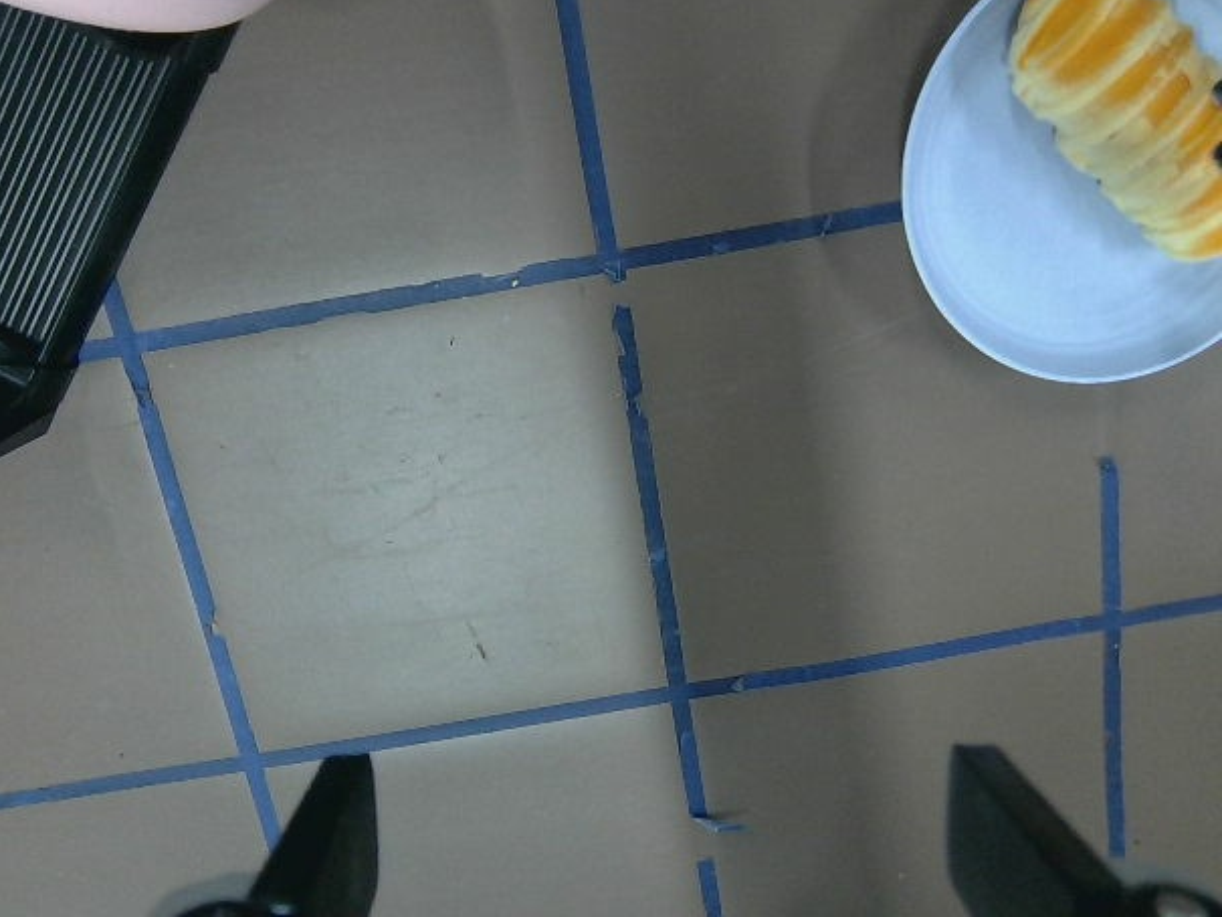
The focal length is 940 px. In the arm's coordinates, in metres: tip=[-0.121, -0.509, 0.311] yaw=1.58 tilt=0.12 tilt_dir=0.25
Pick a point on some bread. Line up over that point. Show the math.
Bread: pixel (1107, 67)
Going straight down, the gripper lands at: (590, 406)
Offset right in the picture ≈ 0.218 m
Offset up in the picture ≈ 0.148 m
Picture right, in the arm's axes = (cos(yaw), sin(yaw)) = (cos(1.58), sin(1.58)) = (-0.009, 1.000)
Picture up, in the arm's axes = (-sin(yaw), cos(yaw)) = (-1.000, -0.009)
Move = offset right · picture right + offset up · picture up = 0.218 · (-0.009, 1.000) + 0.148 · (-1.000, -0.009) = (-0.150, 0.217) m
New position = tip + move = (-0.121, -0.509) + (-0.150, 0.217) = (-0.271, -0.292) m
Length of the move = √((-0.150)² + 0.217²) = 0.264 m
Lined up to begin with (within 0.02 m)? 0.264 ≥ 0.02, so no
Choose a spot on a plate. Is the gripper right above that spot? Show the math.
Plate: pixel (1031, 261)
Going straight down, the gripper lands at: (590, 406)
Offset right in the picture ≈ 0.215 m
Offset up in the picture ≈ 0.066 m
Picture right, in the arm's axes = (cos(yaw), sin(yaw)) = (cos(1.58), sin(1.58)) = (-0.009, 1.000)
Picture up, in the arm's axes = (-sin(yaw), cos(yaw)) = (-1.000, -0.009)
Move = offset right · picture right + offset up · picture up = 0.215 · (-0.009, 1.000) + 0.066 · (-1.000, -0.009) = (-0.068, 0.214) m
New position = tip + move = (-0.121, -0.509) + (-0.068, 0.214) = (-0.189, -0.295) m
Length of the move = √((-0.068)² + 0.214²) = 0.225 m
Lined up (within 0.02 m)? 0.225 ≥ 0.02, so no
